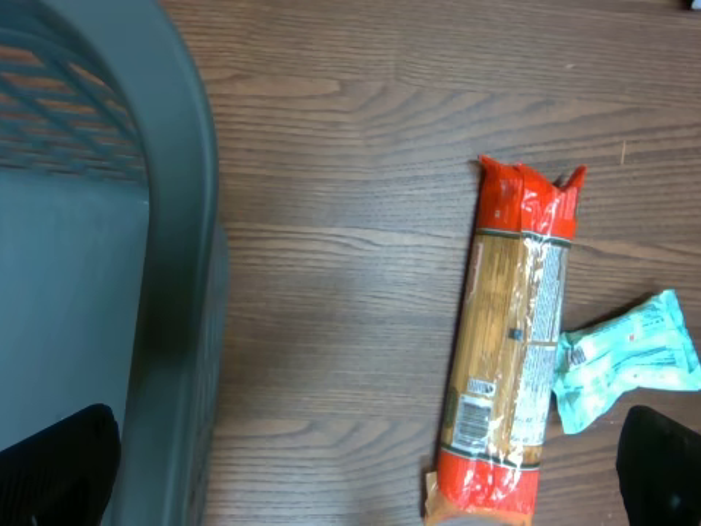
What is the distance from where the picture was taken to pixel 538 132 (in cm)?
40.6

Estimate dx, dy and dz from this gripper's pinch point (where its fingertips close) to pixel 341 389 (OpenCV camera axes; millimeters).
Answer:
(-9, 72, 304)

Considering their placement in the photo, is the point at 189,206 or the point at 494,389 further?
the point at 494,389

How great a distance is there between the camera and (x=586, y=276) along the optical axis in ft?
1.348

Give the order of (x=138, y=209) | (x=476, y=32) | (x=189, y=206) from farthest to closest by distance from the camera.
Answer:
1. (x=476, y=32)
2. (x=138, y=209)
3. (x=189, y=206)

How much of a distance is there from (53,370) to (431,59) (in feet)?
1.291

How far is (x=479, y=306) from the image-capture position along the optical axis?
1.254ft

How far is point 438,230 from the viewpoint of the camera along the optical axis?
1.320 ft

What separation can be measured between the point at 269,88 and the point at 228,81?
0.034 m

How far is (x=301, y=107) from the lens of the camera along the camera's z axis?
394mm

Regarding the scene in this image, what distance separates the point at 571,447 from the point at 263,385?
0.276 meters

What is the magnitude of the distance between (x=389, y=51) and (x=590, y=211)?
0.729ft

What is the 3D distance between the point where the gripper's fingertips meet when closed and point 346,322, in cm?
30.4

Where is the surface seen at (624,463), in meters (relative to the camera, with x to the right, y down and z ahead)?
(0.048, 0.035, 0.082)

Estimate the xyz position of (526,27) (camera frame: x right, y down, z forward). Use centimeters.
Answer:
(15.2, -20.4, 40.5)

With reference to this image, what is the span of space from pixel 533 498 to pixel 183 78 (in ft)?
1.310

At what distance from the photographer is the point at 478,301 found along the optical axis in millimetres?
383

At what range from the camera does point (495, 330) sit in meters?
0.375

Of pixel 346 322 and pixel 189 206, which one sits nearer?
pixel 189 206

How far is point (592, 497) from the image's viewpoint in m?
0.414

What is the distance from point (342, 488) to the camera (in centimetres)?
40.1

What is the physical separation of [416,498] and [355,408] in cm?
9.6

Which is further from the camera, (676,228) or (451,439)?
(676,228)

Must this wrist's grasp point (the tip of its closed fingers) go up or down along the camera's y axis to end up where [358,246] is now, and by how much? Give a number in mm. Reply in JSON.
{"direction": "up", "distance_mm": 48}

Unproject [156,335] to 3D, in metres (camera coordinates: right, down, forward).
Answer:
(-0.054, 0.020, 0.133)

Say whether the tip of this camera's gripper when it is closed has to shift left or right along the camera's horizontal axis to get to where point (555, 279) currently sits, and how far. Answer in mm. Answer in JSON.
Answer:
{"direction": "right", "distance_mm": 159}

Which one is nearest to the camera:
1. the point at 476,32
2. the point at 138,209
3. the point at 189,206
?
the point at 189,206
